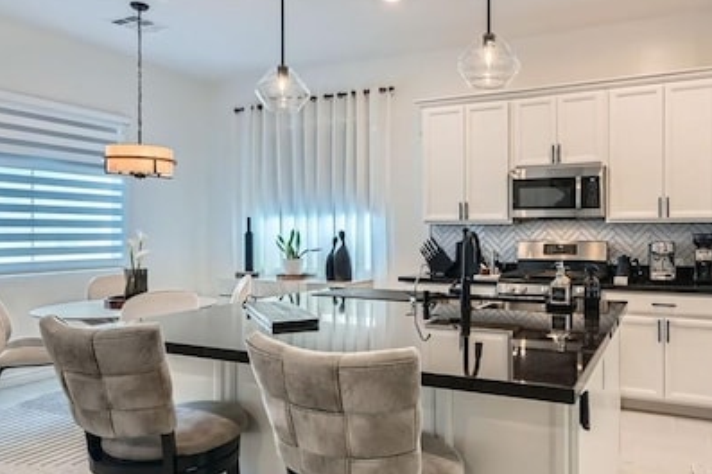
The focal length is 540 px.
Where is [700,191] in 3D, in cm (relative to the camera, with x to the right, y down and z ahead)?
(250, -33, 354)

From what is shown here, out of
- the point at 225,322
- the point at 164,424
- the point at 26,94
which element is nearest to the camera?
the point at 164,424

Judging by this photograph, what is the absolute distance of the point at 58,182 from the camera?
525 centimetres

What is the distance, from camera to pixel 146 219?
5.94 metres

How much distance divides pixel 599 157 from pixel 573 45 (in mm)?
1123

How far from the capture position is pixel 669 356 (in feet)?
11.3

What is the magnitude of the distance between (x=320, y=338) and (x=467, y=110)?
3.17 m

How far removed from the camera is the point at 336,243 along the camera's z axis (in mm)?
5529

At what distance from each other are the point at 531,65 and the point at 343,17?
5.53 ft

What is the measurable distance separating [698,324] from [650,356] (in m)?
0.40

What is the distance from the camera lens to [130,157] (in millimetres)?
4162

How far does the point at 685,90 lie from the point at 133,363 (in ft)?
12.5

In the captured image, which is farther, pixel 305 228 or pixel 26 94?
pixel 305 228

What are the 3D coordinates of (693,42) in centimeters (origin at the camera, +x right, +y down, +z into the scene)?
(266, -154, 383)

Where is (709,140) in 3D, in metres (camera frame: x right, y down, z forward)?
(2.53, -0.69, 3.47)

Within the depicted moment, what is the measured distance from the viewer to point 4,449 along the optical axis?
3.56m

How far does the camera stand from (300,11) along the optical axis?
4352mm

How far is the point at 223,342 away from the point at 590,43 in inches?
154

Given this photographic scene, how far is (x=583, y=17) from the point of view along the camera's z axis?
4.07 metres

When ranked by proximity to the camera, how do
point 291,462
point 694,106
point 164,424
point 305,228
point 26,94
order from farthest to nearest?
1. point 305,228
2. point 26,94
3. point 694,106
4. point 164,424
5. point 291,462

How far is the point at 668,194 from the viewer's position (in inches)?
144

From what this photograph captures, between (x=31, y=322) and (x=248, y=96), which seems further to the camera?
(x=248, y=96)

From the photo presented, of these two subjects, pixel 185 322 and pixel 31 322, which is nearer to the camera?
pixel 185 322
